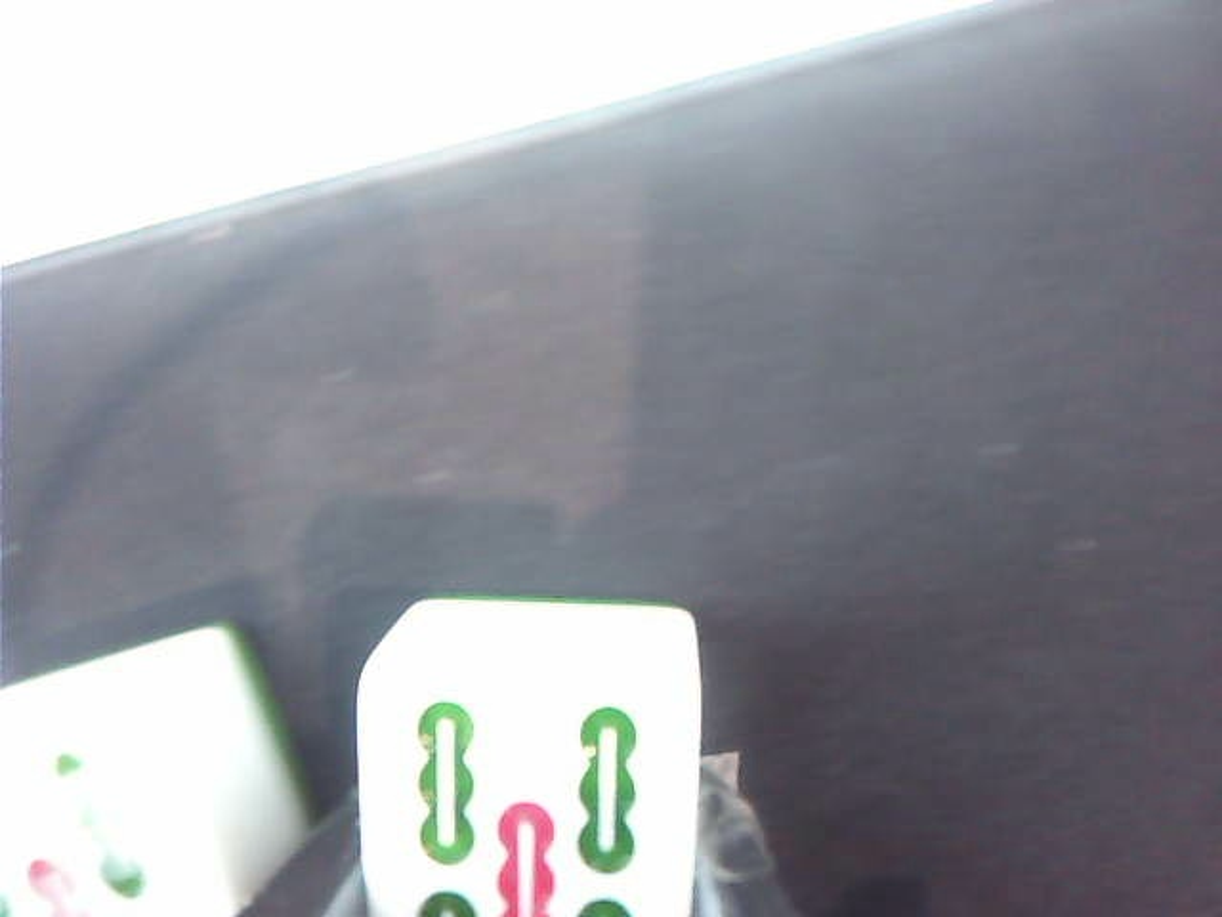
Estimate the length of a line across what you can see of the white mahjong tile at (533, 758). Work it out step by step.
Real span ≈ 3.1 cm
Edge pixels: (359, 758), (697, 758)
Apparent span = 697 - 359 = 338 px
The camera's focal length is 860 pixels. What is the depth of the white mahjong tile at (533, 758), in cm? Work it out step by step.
Distance from the camera = focal length * real span / apparent span = 860 * 3.1 / 338 = 7.9 cm
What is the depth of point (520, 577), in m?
0.101
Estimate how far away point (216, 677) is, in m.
0.097
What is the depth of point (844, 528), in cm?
9.8
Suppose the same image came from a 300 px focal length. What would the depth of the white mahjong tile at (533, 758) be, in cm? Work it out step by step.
Distance from the camera = focal length * real span / apparent span = 300 * 3.1 / 338 = 2.8 cm
